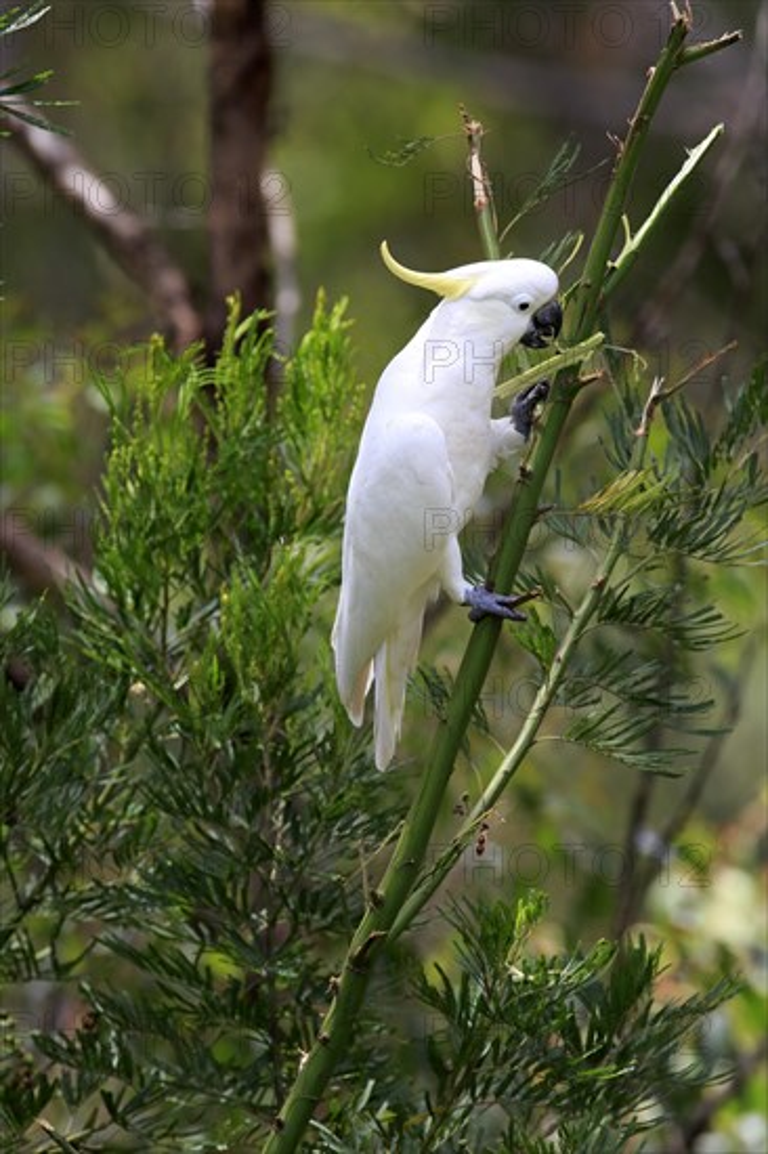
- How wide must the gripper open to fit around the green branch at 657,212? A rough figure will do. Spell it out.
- One centimetre
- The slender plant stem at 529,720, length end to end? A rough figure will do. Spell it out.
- Forty-six centimetres
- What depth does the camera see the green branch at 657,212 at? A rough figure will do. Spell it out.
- Two hundred six centimetres
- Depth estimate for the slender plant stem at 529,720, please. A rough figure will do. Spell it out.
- Two hundred nine centimetres
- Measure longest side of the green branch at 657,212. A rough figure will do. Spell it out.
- Seventeen centimetres
